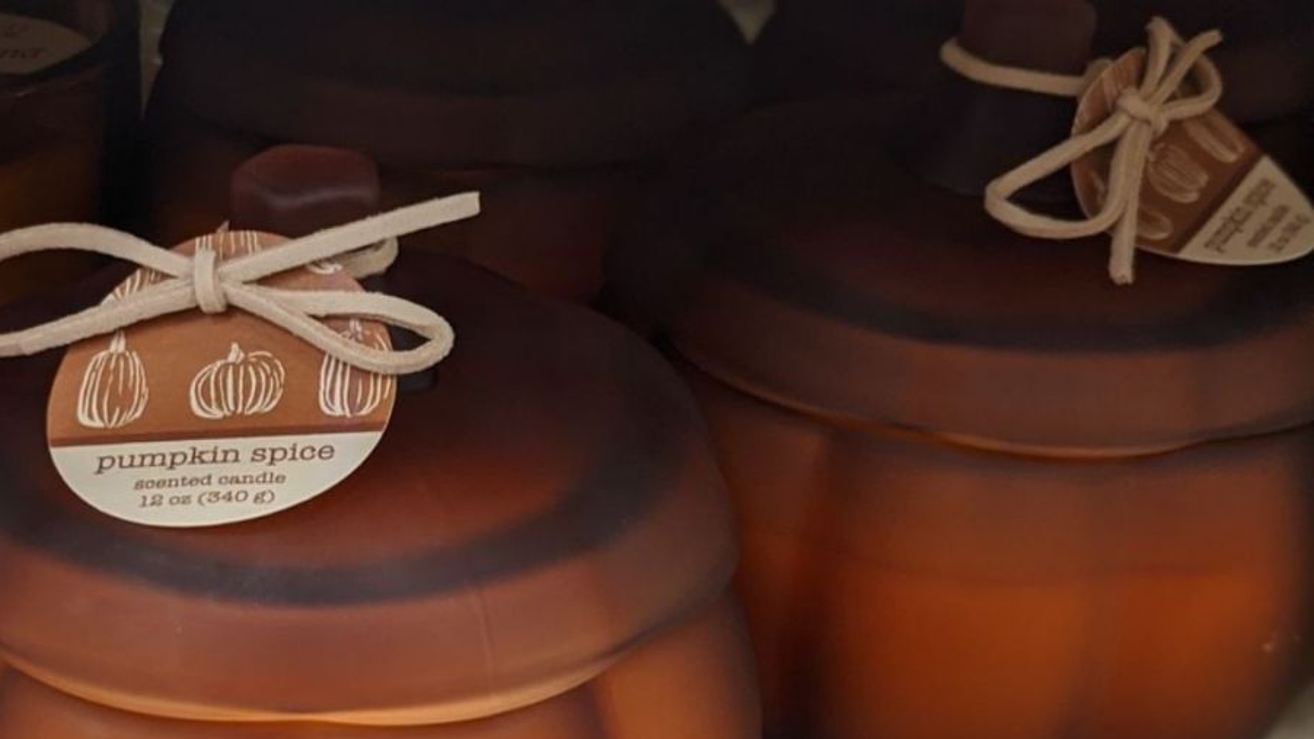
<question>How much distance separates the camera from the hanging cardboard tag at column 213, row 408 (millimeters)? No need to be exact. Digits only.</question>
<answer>371</answer>
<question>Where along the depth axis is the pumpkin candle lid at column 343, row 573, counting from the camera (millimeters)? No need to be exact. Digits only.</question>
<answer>356</answer>
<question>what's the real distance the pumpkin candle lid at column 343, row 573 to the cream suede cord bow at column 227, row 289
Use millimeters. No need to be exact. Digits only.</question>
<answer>42</answer>
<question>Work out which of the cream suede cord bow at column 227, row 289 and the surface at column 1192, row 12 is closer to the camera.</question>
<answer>cream suede cord bow at column 227, row 289</answer>
